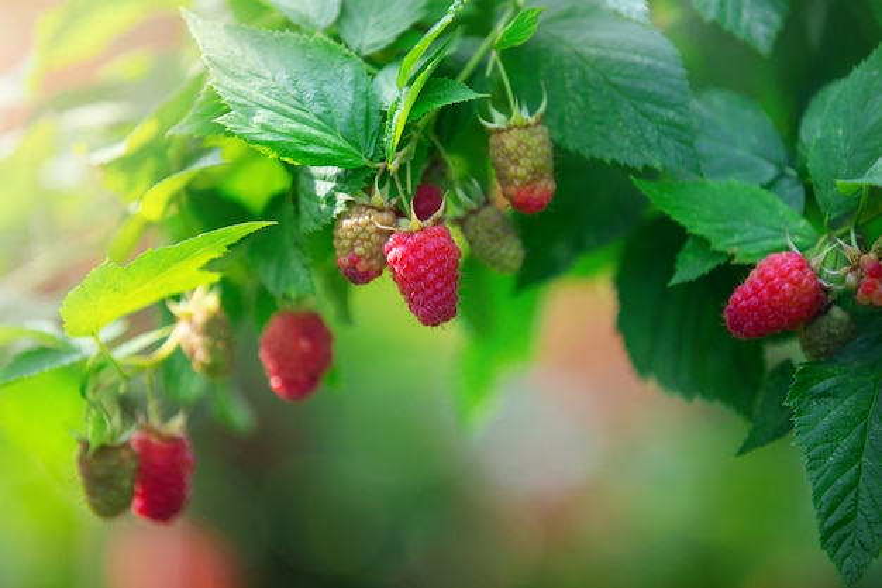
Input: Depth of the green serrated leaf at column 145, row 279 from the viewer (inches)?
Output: I'd estimate 16 in.
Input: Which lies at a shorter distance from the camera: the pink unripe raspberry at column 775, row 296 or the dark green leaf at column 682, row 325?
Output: The pink unripe raspberry is closest.
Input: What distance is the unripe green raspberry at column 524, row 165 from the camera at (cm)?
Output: It's 40 cm away.
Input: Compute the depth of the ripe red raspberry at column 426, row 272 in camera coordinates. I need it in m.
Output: The depth is 0.38 m.
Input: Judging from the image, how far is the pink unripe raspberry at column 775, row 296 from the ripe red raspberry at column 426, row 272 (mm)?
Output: About 81 mm, straight-line.
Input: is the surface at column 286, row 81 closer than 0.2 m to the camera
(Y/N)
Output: N.
